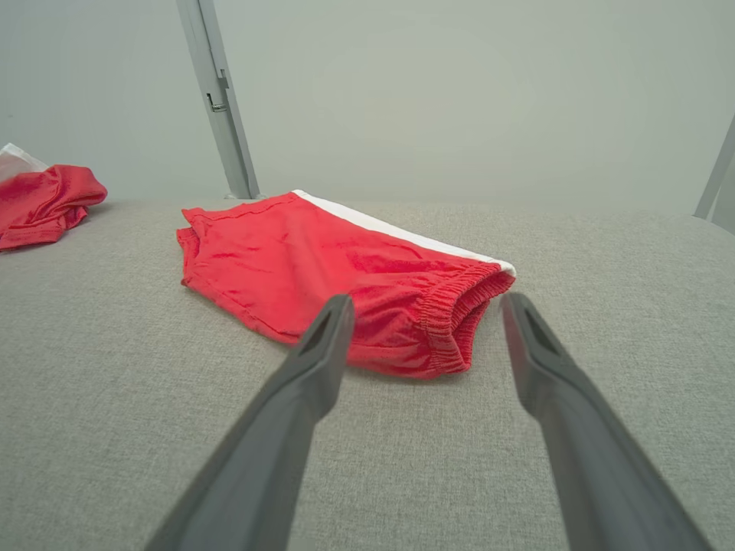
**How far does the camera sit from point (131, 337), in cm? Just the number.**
29.5

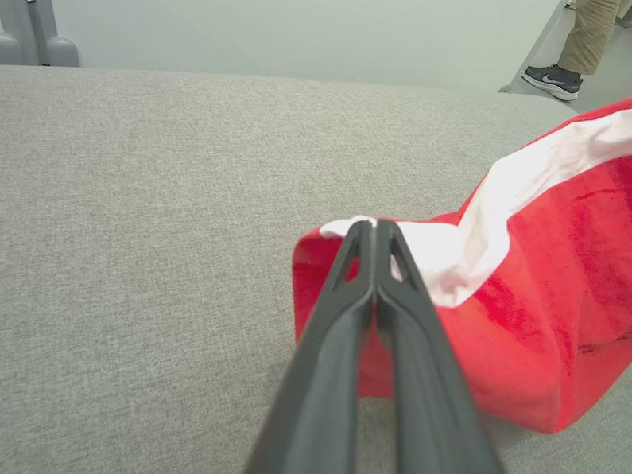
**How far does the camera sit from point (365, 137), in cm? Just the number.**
35.2

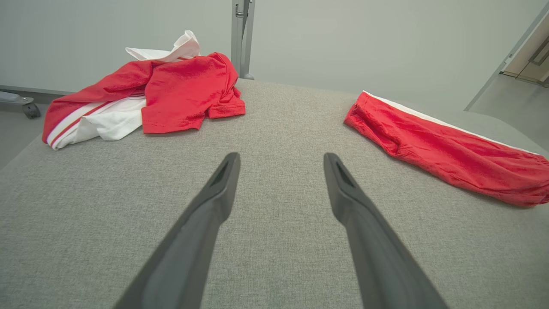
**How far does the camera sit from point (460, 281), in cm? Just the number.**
20.3

